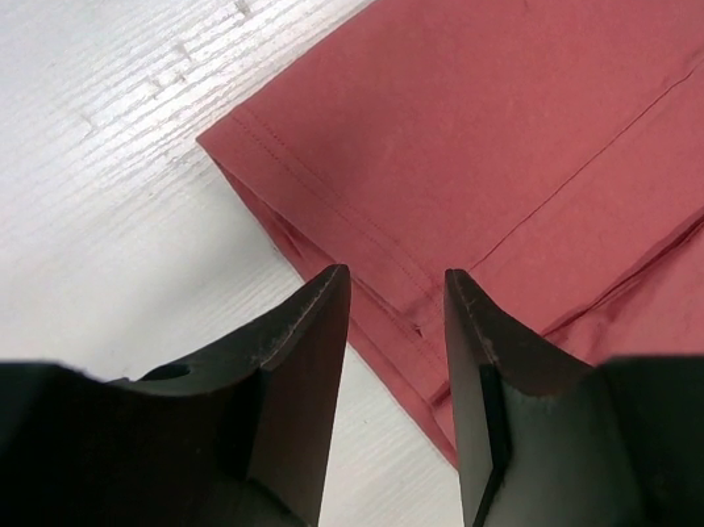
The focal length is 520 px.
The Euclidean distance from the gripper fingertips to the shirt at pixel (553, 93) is 14.3 centimeters.
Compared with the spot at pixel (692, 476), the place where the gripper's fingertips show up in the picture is higher.
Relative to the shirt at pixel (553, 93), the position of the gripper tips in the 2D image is lower.
